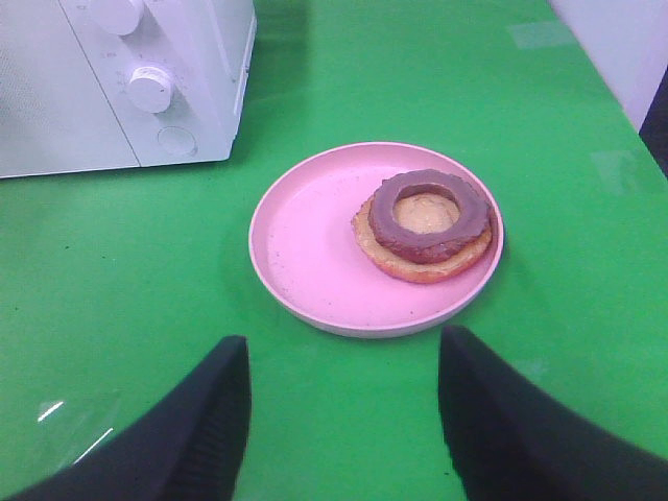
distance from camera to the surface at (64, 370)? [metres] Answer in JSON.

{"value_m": 0.416}

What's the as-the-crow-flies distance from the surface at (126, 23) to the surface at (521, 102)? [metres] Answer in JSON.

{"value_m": 0.408}

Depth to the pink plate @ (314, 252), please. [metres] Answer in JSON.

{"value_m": 0.460}

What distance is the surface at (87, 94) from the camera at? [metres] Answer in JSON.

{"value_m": 0.463}

